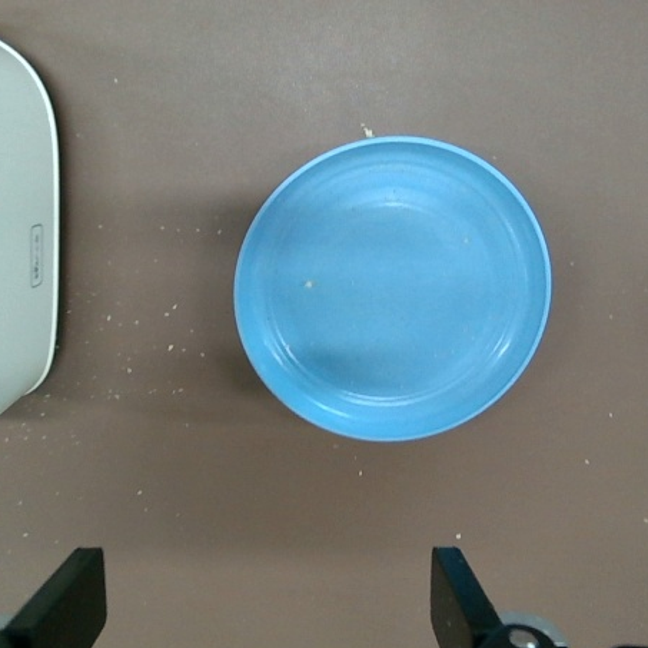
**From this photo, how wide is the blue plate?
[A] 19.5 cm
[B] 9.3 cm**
A

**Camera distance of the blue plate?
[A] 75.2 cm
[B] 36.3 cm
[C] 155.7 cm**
B

